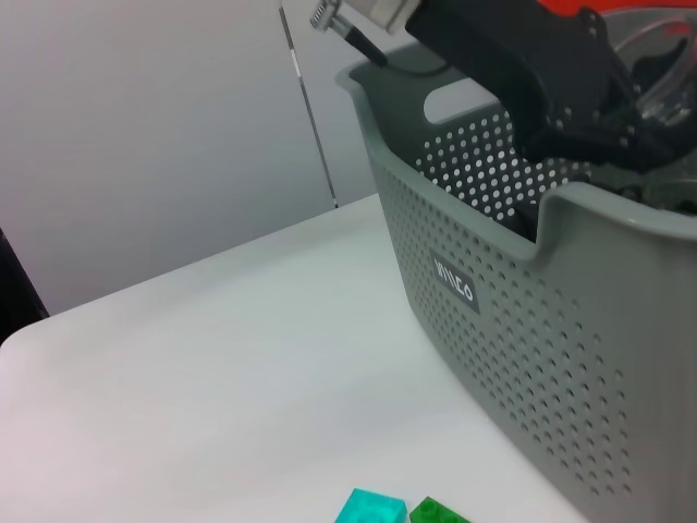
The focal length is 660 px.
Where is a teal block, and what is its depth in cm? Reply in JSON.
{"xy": [366, 507], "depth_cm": 35.6}
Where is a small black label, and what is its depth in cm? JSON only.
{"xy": [455, 280], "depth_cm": 35.2}
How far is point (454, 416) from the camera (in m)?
0.413
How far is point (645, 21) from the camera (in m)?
0.473
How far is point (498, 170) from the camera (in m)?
0.526
